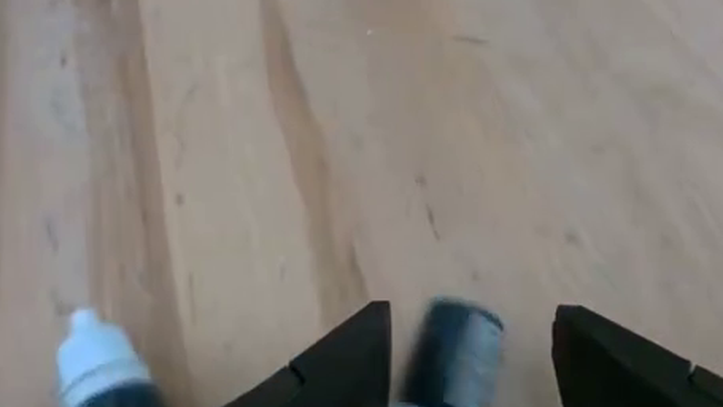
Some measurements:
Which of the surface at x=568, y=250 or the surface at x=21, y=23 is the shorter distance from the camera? The surface at x=568, y=250 is closest.
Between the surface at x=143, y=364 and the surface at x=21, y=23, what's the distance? Close to 14.8 centimeters.
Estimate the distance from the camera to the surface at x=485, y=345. 11.6 centimeters, roughly.
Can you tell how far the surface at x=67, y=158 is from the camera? It's about 16.7 centimeters away.
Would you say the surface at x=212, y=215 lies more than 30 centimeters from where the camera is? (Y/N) N
